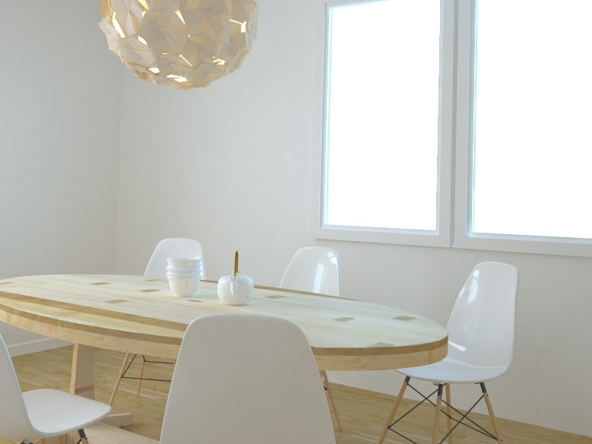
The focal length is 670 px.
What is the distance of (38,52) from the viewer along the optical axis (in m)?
4.71

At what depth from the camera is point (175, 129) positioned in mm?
5047

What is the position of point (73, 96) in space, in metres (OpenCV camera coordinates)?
(-1.69, -0.94, 4.99)

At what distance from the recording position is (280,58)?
14.8ft

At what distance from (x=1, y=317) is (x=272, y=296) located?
1.10 metres

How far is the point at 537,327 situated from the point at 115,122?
3.49m

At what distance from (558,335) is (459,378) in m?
1.08

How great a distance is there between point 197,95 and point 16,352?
7.30 ft

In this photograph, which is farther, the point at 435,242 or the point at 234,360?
the point at 435,242

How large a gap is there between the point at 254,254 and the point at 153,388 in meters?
1.13

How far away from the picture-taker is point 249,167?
15.3ft

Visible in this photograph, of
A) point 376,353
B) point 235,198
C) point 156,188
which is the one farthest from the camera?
point 156,188

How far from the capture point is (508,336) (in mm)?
2790

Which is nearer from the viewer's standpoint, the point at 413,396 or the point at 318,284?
the point at 318,284

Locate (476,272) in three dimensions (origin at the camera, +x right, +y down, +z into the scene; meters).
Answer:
(0.80, 0.22, 3.06)

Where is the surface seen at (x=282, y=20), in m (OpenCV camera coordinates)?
(-0.09, -1.37, 4.49)

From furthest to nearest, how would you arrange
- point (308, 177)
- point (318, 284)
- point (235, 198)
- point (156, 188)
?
point (156, 188), point (235, 198), point (308, 177), point (318, 284)

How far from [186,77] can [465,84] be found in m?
1.80

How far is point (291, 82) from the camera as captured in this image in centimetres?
446

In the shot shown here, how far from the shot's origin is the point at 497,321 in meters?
2.89

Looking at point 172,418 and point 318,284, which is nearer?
point 172,418

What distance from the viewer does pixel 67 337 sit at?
88.8 inches

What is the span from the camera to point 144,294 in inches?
114
